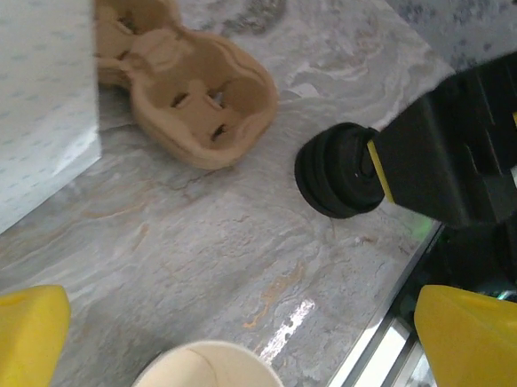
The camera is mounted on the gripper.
Is the small cream-rimmed paper cup located at the right of the gripper, in this picture? Answer: No
Is the brown moulded carrier located at the right of the gripper, in this picture? Answer: No
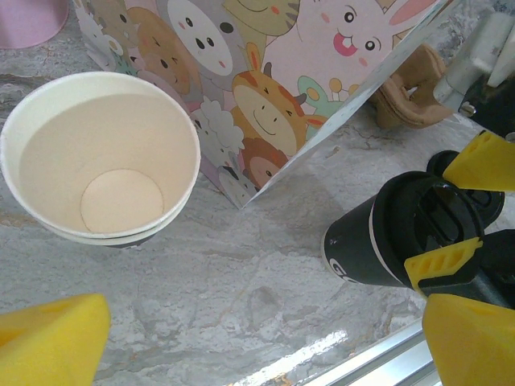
Is the paper cup @ [100, 156] located at the right of the gripper, in this picture? Answer: No
